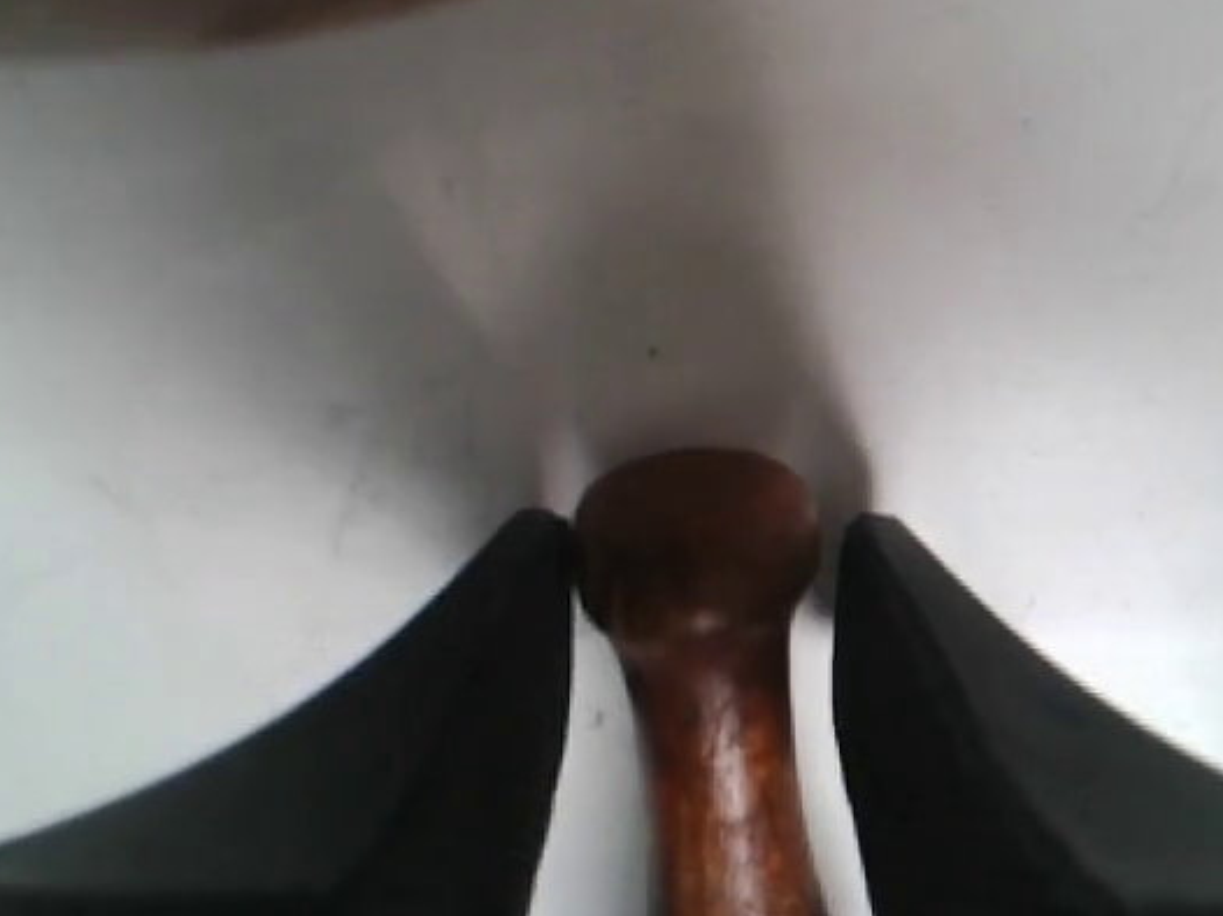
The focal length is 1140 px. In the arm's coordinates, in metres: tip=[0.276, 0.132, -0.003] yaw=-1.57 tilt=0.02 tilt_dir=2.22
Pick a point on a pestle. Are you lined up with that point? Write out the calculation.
Pestle: at (705, 538)
Where the gripper would land: (696, 638)
Gap right in the picture: about 0.000 m
Gap up in the picture: about 0.016 m
Picture right, in the arm's axes = (cos(yaw), sin(yaw)) = (cos(-1.57), sin(-1.57)) = (0.001, -1.000)
Picture up, in the arm's axes = (-sin(yaw), cos(yaw)) = (1.000, 0.001)
Move = gap right * picture right + gap up * picture up = 0.000 * (0.001, -1.000) + 0.016 * (1.000, 0.001) = (0.016, 0.000) m
New position = tip + move = (0.276, 0.132) + (0.016, 0.000) = (0.292, 0.132) m
Distance to move = sqrt(0.016^2 + 0.000^2) = 0.016 m
Lined up (within 0.02 m)? 0.016 < 0.02, so yes
